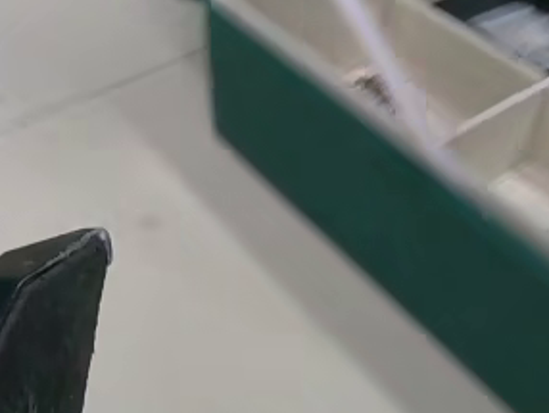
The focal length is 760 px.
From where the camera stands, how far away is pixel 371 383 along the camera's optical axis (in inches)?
8.53

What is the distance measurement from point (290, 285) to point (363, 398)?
4.5 cm

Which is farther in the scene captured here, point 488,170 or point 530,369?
point 488,170

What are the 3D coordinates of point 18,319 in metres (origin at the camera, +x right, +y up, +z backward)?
(-0.024, -0.010, -0.072)

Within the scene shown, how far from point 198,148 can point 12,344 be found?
0.220 meters

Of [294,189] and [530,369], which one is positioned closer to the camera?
[530,369]

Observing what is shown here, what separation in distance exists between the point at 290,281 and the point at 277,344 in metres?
0.024

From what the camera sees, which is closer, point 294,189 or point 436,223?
point 436,223

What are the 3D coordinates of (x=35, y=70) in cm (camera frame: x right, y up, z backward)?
(-10.1, 5.8, -32.4)

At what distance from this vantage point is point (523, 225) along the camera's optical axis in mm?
178

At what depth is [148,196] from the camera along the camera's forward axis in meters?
0.270

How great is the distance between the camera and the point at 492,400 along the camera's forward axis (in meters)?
0.212

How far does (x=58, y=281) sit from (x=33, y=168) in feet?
0.691

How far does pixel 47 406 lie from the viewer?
79mm

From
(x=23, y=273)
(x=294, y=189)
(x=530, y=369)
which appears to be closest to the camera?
(x=23, y=273)

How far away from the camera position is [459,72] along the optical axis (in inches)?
11.25

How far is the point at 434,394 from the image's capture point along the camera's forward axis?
21.4cm

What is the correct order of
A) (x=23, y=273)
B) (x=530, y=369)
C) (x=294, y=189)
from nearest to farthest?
(x=23, y=273), (x=530, y=369), (x=294, y=189)

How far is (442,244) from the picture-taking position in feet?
0.661

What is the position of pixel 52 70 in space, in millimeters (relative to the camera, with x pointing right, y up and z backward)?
(-94, 58, -324)

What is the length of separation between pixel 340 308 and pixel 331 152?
0.158ft

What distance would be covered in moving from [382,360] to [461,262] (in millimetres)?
43

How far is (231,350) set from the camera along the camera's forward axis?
8.86 inches
